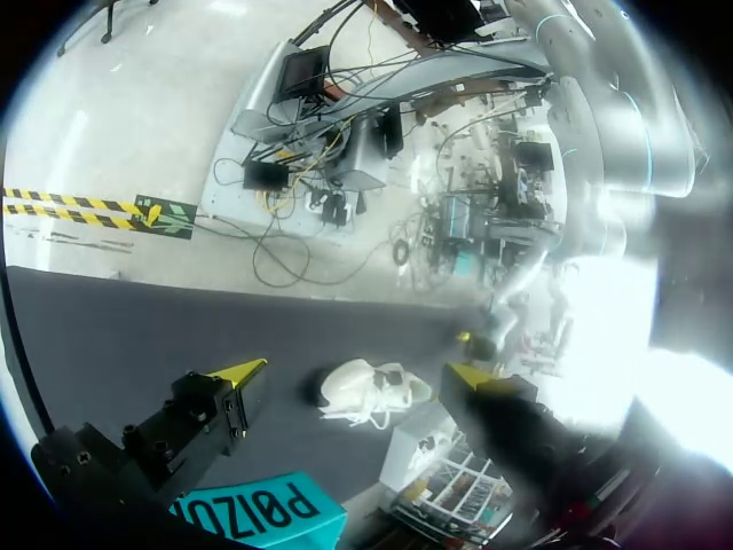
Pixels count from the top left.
As for the point at (510, 229) and the sneaker at (367, 390), the farther away is the point at (510, 229).
Looking through the camera, the point at (411, 75) is about 0.56 m away.
Of the point at (457, 115) and the point at (181, 295), the one in front from the camera's view is the point at (181, 295).
The point at (412, 105) has a depth from the camera of 1.72 m.
The scene depth at the point at (493, 157) is 2.41 m.
Along the camera's viewing axis, the point at (324, 207) is 1.12 m out.
